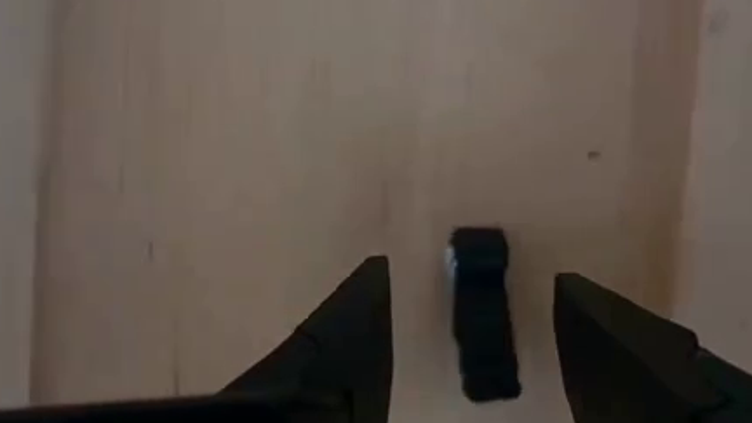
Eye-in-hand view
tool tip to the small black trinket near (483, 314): 0.008 meters.
